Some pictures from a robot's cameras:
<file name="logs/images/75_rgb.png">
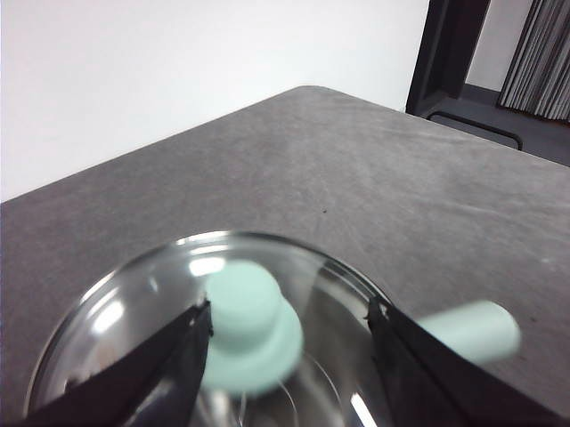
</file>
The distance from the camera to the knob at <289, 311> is 169 mm.
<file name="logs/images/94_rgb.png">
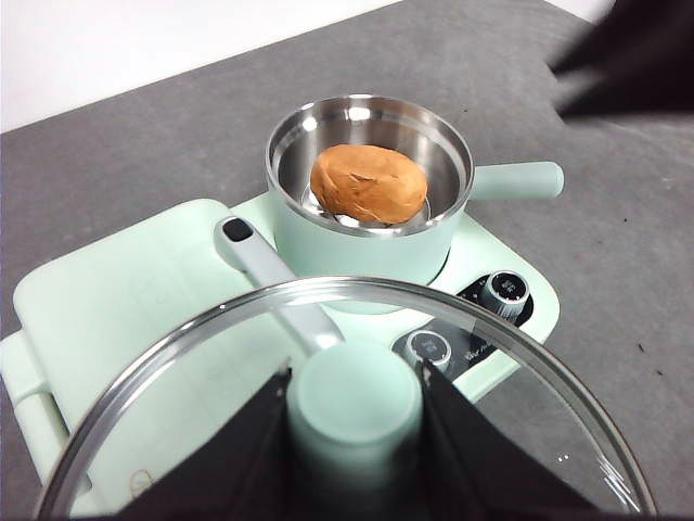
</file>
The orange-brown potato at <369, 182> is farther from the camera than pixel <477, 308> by 181 mm.
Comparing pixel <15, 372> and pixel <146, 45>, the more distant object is pixel <146, 45>.
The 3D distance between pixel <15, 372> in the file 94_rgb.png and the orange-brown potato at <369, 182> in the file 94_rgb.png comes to 261 mm.
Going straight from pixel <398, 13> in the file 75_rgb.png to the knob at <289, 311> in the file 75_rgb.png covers 1144 mm.
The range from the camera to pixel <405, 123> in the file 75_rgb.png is 745 mm.
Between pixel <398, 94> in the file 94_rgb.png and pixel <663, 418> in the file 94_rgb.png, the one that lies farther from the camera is pixel <398, 94> in the file 94_rgb.png.
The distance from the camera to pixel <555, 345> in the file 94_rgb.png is 439 mm.
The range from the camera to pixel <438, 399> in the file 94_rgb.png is 97 mm.
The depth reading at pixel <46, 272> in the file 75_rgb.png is 391 mm.
